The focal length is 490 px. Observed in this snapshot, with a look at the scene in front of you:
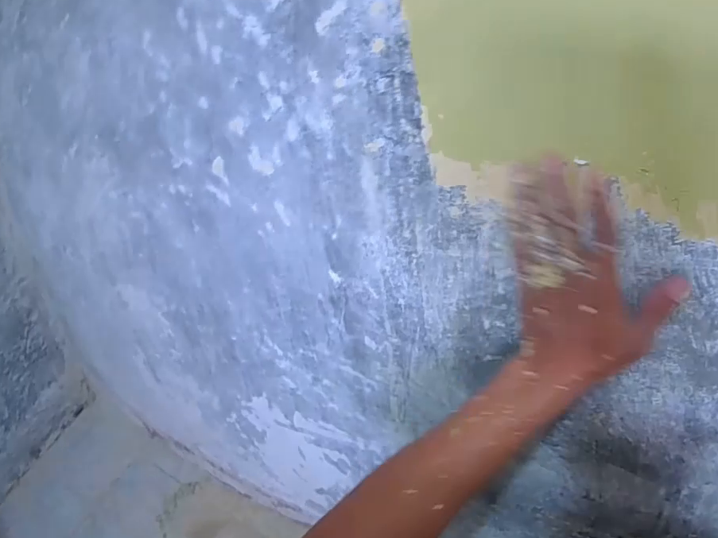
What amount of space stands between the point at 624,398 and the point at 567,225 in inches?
6.76

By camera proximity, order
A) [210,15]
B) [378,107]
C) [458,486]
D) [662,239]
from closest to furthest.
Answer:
[662,239]
[458,486]
[378,107]
[210,15]

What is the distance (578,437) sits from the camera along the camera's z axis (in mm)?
414

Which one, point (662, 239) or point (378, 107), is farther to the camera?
point (378, 107)

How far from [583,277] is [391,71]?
0.20 m

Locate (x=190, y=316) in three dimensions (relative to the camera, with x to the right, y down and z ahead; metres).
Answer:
(-0.263, 0.067, 0.718)

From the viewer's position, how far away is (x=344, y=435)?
0.65 meters

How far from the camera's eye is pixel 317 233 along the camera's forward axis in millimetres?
467

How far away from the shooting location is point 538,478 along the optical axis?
47.9 cm

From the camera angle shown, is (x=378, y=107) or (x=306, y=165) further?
(x=306, y=165)

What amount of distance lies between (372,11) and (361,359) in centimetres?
35.4

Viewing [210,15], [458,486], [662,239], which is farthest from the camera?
[210,15]

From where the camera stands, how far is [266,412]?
736mm

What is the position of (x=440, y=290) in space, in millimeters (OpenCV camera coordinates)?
(71, 19, 420)

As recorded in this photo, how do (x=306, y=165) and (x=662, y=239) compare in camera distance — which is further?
(x=306, y=165)

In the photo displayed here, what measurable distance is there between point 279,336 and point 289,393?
107 millimetres

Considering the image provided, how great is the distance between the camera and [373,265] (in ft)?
1.48

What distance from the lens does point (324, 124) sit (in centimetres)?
39.8

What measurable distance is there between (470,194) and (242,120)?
0.777 feet

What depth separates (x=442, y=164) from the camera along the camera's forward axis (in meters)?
0.35

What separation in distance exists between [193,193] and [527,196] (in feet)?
1.28

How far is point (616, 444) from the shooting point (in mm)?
393

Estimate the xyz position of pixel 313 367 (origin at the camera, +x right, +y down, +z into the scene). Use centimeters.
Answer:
(-5.9, 11.8, 59.3)
